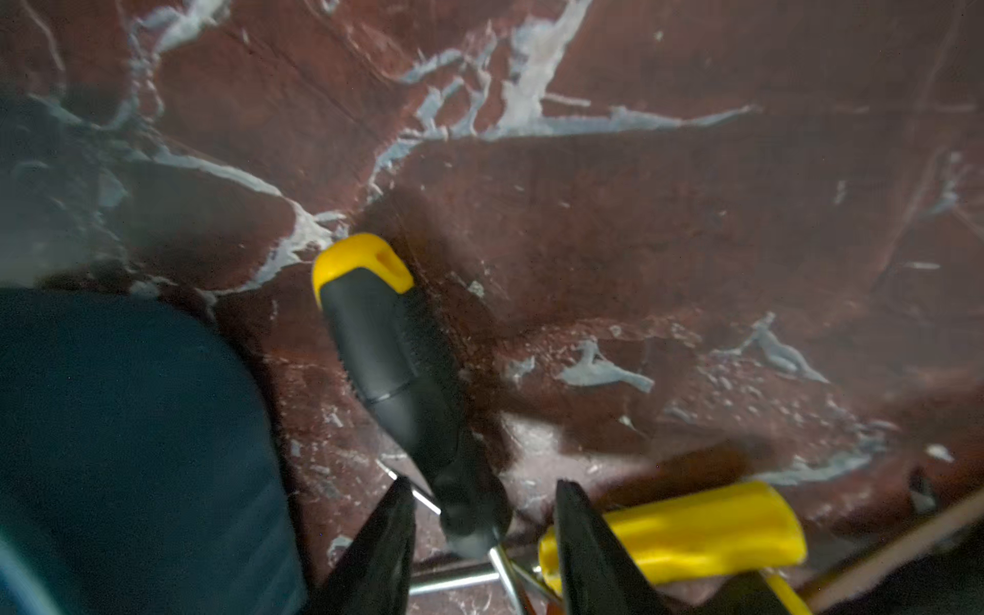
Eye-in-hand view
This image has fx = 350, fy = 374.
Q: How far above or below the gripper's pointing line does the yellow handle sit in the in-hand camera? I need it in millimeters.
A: 4 down
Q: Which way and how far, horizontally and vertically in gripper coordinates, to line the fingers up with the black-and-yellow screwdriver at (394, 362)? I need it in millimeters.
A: 22 to the left / 38 up
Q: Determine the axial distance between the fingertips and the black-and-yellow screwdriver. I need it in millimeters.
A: 7
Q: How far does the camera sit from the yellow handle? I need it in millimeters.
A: 91
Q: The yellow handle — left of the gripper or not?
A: No.
